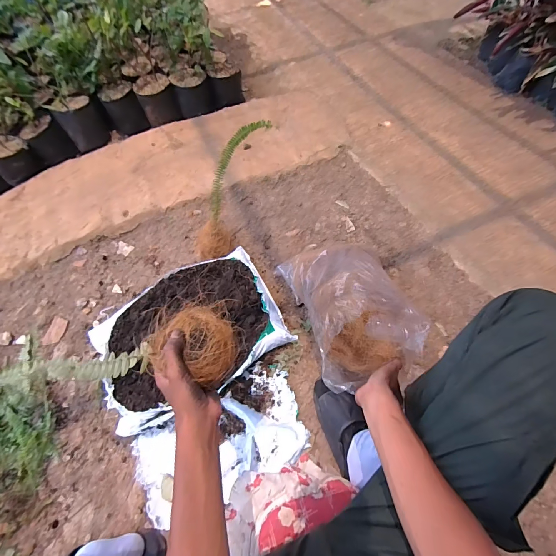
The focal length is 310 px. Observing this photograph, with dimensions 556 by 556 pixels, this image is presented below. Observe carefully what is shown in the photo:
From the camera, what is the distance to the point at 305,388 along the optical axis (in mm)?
766

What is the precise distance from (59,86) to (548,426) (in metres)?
1.753

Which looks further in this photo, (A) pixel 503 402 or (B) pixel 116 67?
(B) pixel 116 67

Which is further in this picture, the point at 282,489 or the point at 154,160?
the point at 154,160

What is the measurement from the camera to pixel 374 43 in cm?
157.0

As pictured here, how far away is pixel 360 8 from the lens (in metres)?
1.788

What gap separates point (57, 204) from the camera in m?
1.094

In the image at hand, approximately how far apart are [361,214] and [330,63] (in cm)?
95.9

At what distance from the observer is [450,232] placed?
3.231ft

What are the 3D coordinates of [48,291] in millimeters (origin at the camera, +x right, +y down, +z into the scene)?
(-748, 43, 997)

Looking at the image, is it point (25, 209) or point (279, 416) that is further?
point (25, 209)

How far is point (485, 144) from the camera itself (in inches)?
46.30

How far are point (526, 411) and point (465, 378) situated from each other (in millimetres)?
76

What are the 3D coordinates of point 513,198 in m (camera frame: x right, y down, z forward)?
(0.788, -0.266, 1.023)

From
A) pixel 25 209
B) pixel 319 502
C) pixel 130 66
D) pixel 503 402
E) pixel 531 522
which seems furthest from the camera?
pixel 130 66

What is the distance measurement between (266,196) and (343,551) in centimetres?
97.5

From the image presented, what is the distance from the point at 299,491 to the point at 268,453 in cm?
15.9

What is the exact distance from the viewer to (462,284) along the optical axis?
88.6 centimetres

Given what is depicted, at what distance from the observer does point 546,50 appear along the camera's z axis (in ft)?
3.661

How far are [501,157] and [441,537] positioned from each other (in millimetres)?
1255

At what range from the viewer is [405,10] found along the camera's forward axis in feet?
5.776

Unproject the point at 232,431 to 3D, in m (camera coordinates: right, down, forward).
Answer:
(-0.107, 0.363, 0.721)

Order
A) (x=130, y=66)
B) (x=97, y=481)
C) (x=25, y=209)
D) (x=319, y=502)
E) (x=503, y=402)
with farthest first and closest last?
(x=130, y=66) > (x=25, y=209) > (x=97, y=481) > (x=319, y=502) > (x=503, y=402)
